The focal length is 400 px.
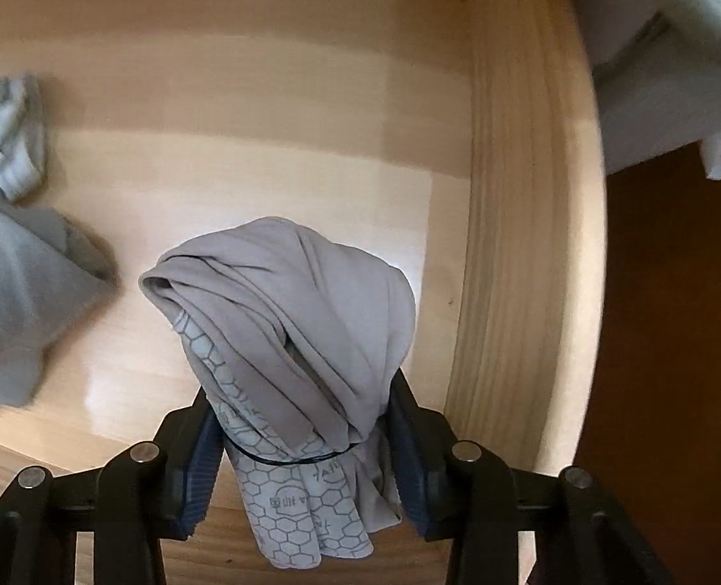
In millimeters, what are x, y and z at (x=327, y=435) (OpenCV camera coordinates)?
(-8, 37, 96)

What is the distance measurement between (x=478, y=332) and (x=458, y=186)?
7.2cm

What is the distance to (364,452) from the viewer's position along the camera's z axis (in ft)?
0.342

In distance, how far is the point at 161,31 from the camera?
0.151 m

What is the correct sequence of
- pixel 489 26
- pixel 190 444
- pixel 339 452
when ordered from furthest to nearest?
pixel 489 26 → pixel 339 452 → pixel 190 444

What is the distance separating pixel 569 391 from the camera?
109 millimetres

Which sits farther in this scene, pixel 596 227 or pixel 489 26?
pixel 489 26

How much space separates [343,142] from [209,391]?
0.129 metres

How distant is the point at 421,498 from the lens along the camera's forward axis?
2.99 inches

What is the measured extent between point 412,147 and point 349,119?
3.3cm

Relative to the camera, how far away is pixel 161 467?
71 millimetres

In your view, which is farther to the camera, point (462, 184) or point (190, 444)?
point (462, 184)

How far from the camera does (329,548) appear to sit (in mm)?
98

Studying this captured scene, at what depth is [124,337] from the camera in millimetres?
151

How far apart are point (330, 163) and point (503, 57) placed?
0.101m

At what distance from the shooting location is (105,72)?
0.475ft

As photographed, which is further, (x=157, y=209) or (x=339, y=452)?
(x=157, y=209)

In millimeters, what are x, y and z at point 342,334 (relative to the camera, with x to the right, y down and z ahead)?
(-5, 11, 100)

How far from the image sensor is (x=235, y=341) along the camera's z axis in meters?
0.089

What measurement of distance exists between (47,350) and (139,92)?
135mm

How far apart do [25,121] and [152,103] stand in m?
0.065

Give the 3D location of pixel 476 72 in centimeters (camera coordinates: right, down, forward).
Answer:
(6.7, -11.8, 18.3)

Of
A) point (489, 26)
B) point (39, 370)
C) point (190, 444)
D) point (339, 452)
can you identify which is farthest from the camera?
point (489, 26)
